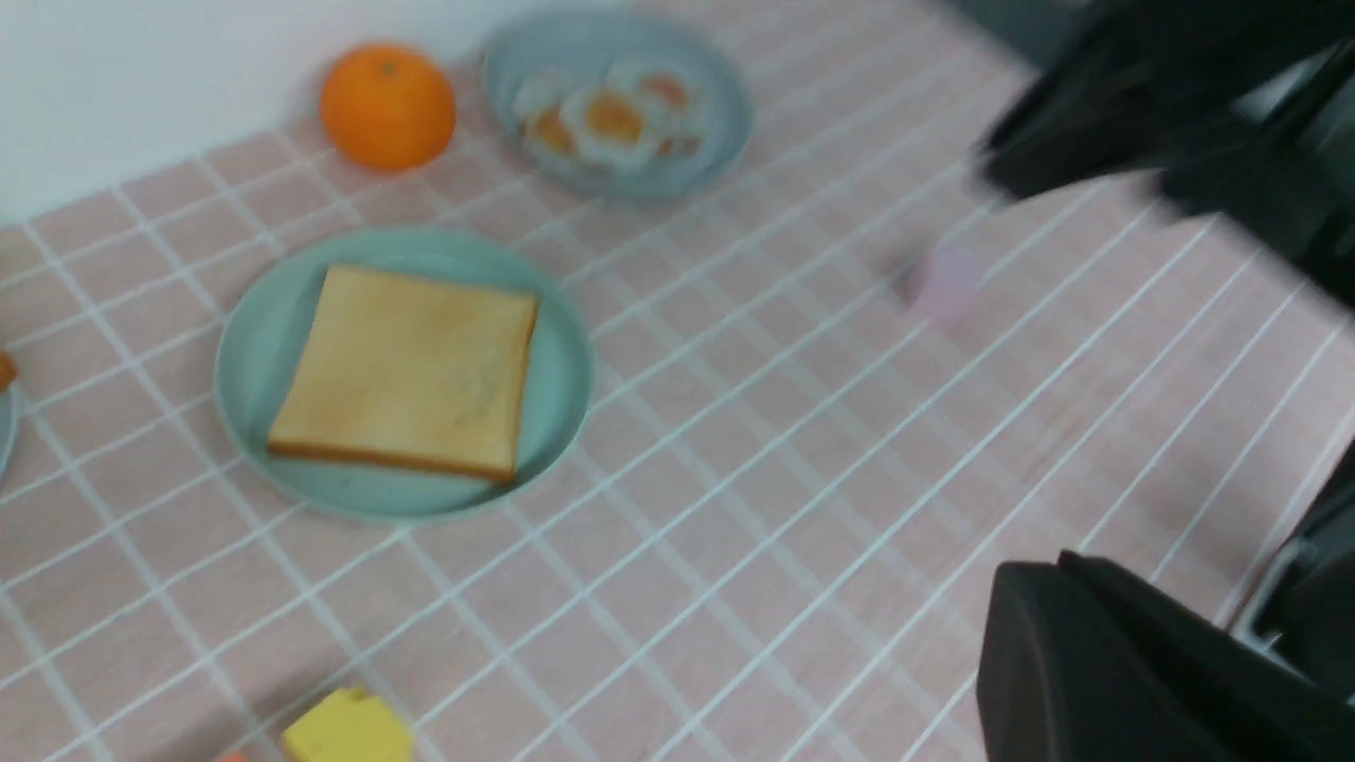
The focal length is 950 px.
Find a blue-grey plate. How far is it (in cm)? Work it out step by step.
Position in the image: (368, 493)
Opposite edges: (214, 374), (593, 374)
Size in pixels = 593 − 214 = 379 px
Physical size ≈ 19.7 cm
Distance from the camera = focal length × physical size ÷ size in pixels = 950 × 19.7 ÷ 379 = 49.4 cm
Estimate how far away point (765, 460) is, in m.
0.56
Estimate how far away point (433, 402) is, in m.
0.49
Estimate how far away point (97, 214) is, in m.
0.56
